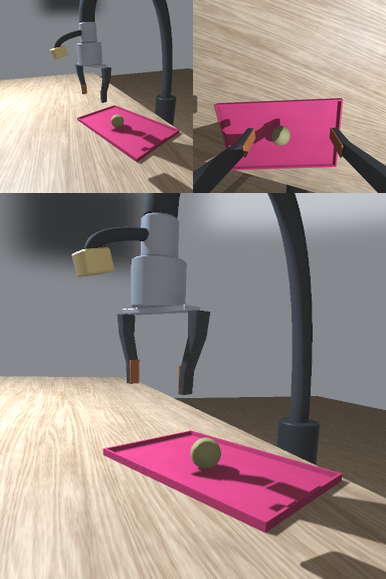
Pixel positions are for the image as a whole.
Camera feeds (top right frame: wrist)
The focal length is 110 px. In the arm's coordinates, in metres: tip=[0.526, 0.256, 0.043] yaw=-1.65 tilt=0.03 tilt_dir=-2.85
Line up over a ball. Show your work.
Ball: at (281, 135)
Where the gripper would land: (291, 102)
Gap right in the image ≈ -0.023 m
Gap up in the image ≈ -0.060 m
Image right, in the arm's axes = (cos(yaw), sin(yaw)) = (cos(-1.65), sin(-1.65)) = (-0.079, -0.997)
Image up, in the arm's axes = (-sin(yaw), cos(yaw)) = (0.997, -0.079)
Move = gap right * image right + gap up * image up = -0.023 * (-0.079, -0.997) + (-0.060) * (0.997, -0.079) = (-0.058, 0.028) m
Target = tip + move = (0.526, 0.256) + (-0.058, 0.028) = (0.468, 0.284) m
Distance to move = sqrt((-0.058)^2 + 0.028^2) = 0.064 m
Lined up to begin with (within 0.02 m)? 0.064 >= 0.02, so no
